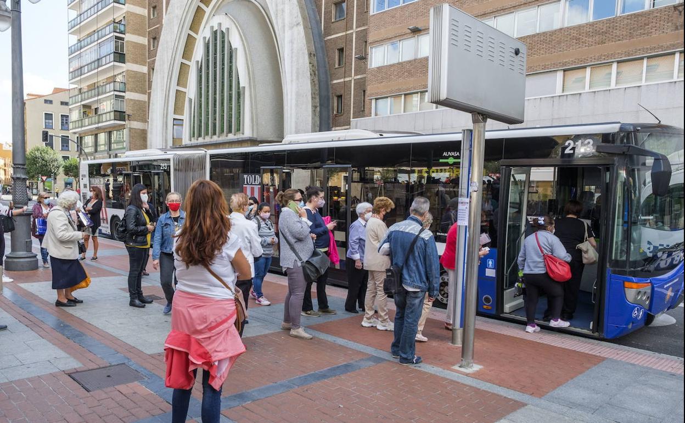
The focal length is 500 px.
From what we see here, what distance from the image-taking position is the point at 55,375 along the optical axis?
15.4ft

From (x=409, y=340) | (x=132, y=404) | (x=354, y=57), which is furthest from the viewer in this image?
(x=354, y=57)

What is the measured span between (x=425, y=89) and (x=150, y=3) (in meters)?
33.4

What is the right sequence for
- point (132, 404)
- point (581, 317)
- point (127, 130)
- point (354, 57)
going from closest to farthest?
point (132, 404), point (581, 317), point (354, 57), point (127, 130)

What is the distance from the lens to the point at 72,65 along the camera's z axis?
56.6 meters

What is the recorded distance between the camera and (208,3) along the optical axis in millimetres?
38469

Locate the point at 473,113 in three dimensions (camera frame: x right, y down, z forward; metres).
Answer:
(1.40, -1.04, 5.37)

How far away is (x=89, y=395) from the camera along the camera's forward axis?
4.30 m

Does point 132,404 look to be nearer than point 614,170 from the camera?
Yes

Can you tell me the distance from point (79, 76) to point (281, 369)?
59060mm

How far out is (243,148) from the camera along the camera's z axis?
40.7 ft

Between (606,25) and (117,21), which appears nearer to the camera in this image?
(606,25)

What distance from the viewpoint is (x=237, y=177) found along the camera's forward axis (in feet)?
41.0

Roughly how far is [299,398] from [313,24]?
28238 millimetres

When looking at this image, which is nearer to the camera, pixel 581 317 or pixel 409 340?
pixel 409 340

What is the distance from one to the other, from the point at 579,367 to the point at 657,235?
237 cm

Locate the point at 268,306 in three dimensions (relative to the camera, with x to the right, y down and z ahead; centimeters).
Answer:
(-116, 150, 794)

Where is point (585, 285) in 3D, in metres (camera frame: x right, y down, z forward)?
(4.29, 1.31, 8.88)

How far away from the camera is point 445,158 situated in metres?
8.04

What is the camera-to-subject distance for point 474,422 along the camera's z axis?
406 cm

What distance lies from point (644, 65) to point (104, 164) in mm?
19023

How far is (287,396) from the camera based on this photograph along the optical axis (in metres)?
4.45

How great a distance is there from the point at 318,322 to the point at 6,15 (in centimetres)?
869
